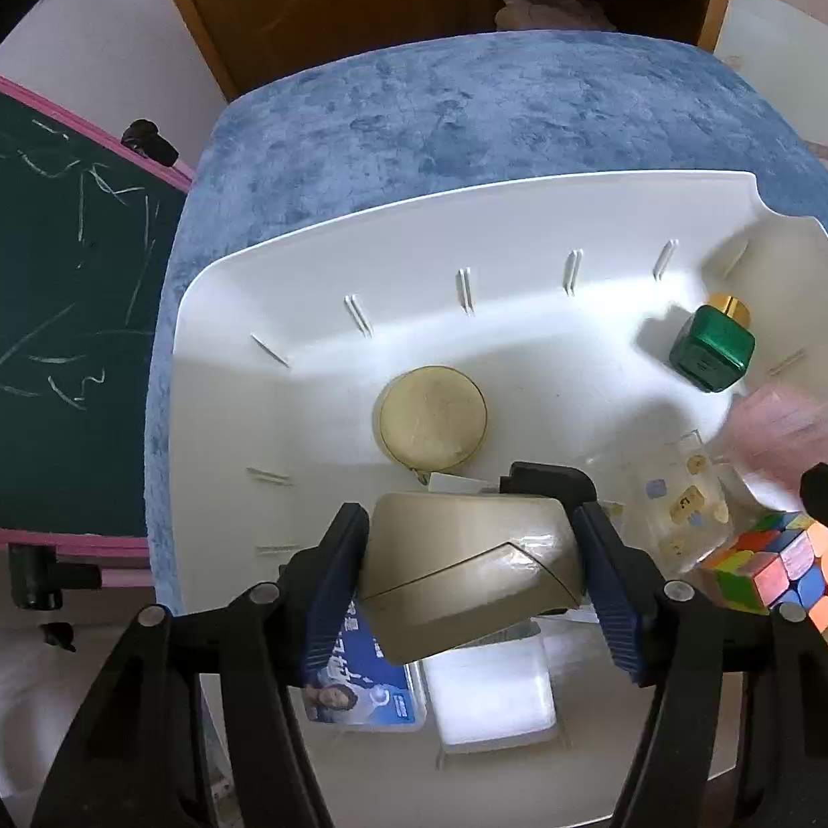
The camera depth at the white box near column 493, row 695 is 5.3 in.
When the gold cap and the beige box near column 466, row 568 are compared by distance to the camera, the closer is the beige box.
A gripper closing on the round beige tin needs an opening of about 2.2 in.
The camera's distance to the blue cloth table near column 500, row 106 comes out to 11.2 in.
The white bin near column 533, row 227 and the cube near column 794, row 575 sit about 7.6 in from each other.
